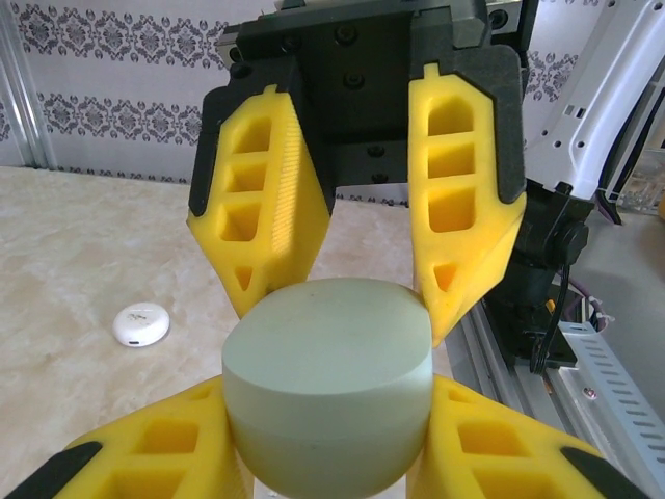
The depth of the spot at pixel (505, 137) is 9.2 cm.
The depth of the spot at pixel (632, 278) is 53.8 cm.
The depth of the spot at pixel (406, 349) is 7.2 cm.
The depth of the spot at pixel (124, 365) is 35.4 cm.
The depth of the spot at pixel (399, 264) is 52.2 cm.
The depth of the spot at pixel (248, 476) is 7.9 cm.
